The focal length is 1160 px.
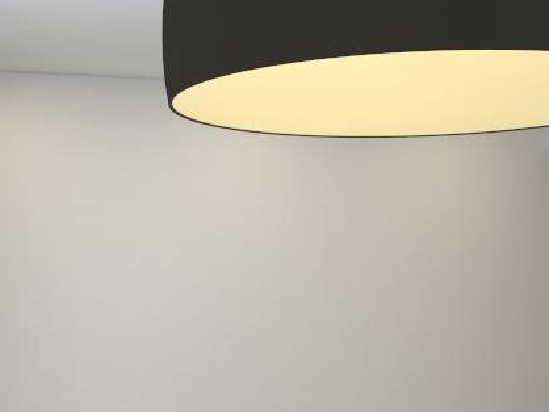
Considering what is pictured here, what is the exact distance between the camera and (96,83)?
28.8ft

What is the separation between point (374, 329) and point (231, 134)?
1974mm

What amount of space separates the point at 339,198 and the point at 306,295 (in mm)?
839

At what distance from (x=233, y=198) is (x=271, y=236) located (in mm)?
435

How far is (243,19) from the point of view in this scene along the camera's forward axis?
1.15 metres

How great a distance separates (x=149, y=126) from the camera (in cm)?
892

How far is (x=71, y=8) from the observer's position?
6783 millimetres

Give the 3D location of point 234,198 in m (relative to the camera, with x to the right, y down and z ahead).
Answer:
(-0.32, -0.06, 9.14)

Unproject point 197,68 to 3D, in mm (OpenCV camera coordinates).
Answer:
(-80, -143, 1212)

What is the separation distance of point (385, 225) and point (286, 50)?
854 centimetres

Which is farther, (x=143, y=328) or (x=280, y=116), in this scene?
(x=143, y=328)

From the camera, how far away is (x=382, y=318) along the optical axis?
953cm

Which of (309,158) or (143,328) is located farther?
(309,158)

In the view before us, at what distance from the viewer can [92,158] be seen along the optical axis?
8.74 m

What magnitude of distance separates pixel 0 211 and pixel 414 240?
134 inches

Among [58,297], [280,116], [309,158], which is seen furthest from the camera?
[309,158]

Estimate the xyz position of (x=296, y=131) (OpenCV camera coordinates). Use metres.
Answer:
(0.03, -0.10, 1.62)

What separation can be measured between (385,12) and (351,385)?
8.47m

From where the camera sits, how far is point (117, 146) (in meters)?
8.81

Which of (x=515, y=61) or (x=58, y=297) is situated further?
(x=58, y=297)

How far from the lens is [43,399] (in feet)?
27.7

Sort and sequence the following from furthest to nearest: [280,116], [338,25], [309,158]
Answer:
[309,158], [280,116], [338,25]

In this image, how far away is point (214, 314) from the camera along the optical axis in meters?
9.00
